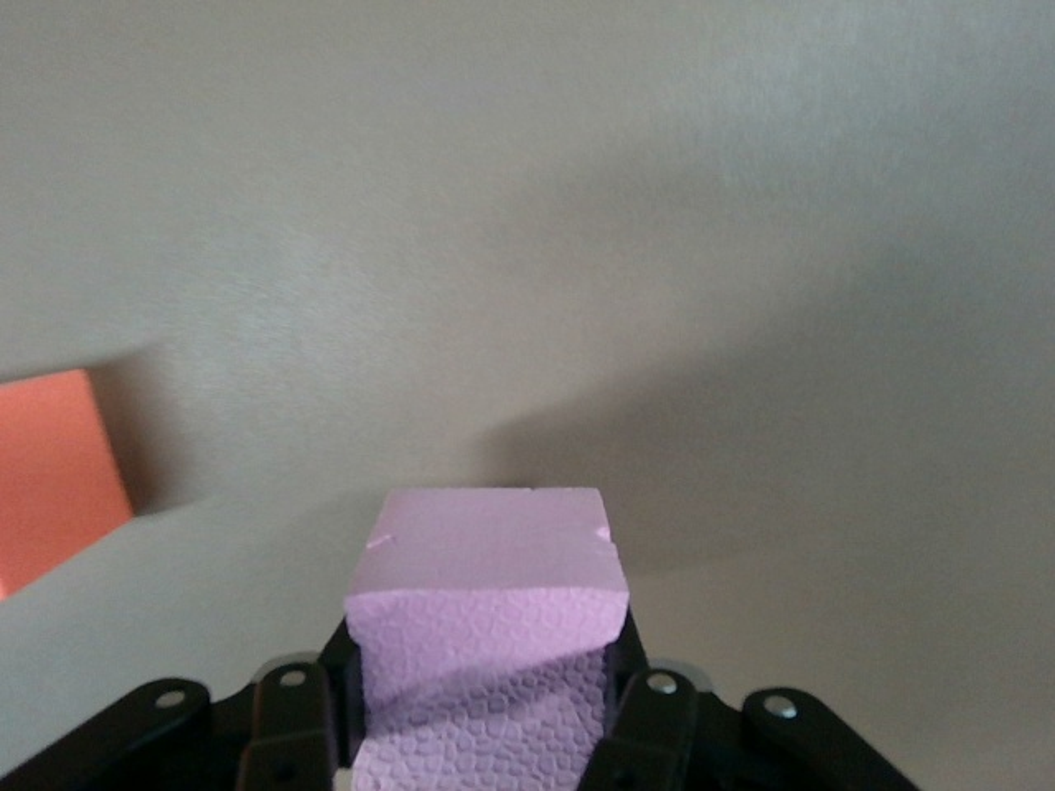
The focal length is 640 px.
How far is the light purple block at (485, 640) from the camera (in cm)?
13.2
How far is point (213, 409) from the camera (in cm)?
23.2
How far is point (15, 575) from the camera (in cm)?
19.0
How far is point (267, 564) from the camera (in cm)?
24.6
